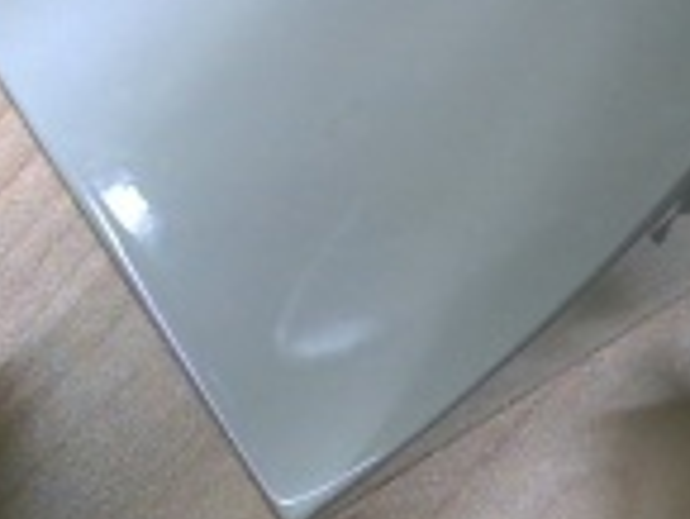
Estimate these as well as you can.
Would you say the spot at (468, 488) lies more than 20 centimeters from where the camera is? Answer yes or no.
No.

Would you say the spot at (511, 354) lies more than 20 centimeters from where the camera is? Answer yes or no.
No.

Would you say the spot at (297, 354) lies more than 30 centimeters from where the camera is? Answer yes or no.
No.

